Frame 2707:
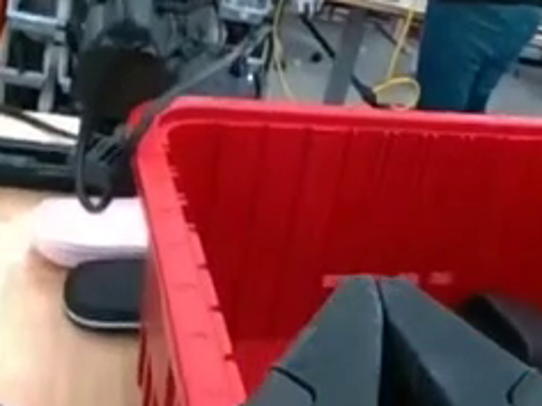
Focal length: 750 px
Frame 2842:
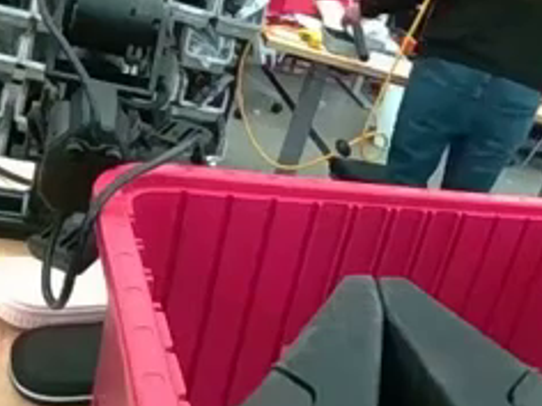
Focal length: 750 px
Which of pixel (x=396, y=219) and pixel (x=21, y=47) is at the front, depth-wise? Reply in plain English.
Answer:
Pixel (x=396, y=219) is the nearer one.
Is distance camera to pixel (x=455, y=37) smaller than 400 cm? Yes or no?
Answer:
Yes.
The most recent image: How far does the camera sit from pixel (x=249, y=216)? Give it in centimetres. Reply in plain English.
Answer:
Its depth is about 52.6 cm.
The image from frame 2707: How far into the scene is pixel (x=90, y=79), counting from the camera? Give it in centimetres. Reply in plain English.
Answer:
I'd say 49.2 cm.
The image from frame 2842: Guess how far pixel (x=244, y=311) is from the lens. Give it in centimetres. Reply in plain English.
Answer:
Maybe 56.1 cm.
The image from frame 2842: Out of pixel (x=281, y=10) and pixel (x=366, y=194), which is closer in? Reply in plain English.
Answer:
Pixel (x=366, y=194).
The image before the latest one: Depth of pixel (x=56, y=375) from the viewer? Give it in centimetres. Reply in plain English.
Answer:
The camera is 53.9 cm from pixel (x=56, y=375).
